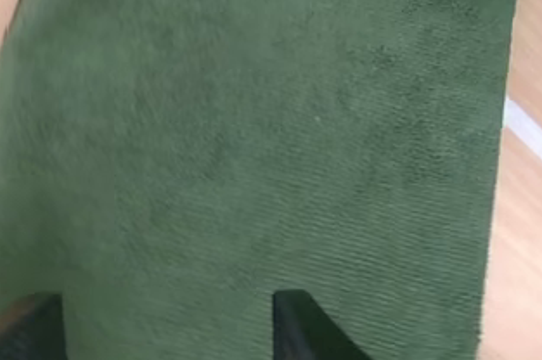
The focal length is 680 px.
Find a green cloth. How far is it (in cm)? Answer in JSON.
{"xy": [246, 96], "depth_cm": 24.9}
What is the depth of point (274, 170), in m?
0.247
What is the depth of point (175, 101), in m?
0.240
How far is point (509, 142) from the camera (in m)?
0.286
